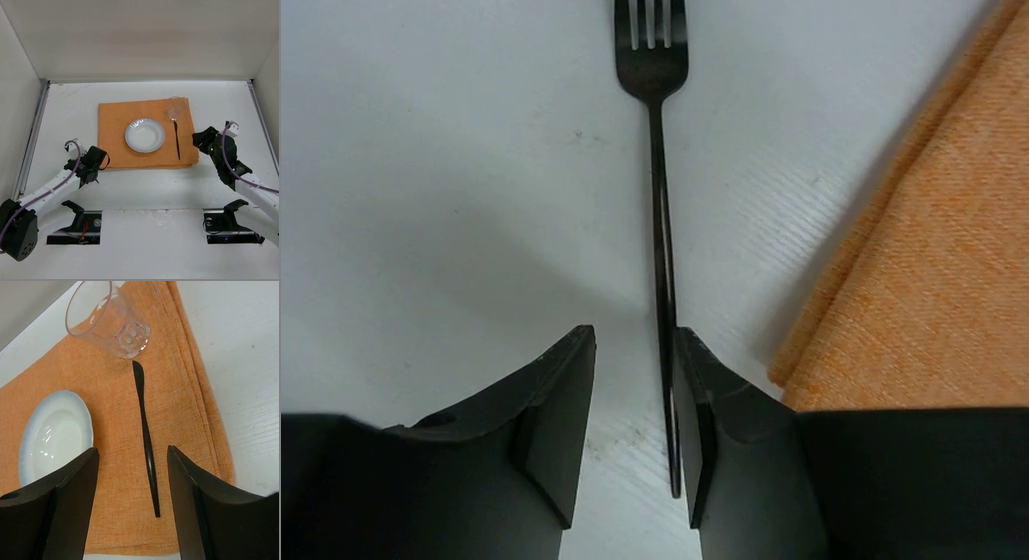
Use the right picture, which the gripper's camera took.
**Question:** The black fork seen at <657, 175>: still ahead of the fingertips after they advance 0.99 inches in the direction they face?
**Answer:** Yes

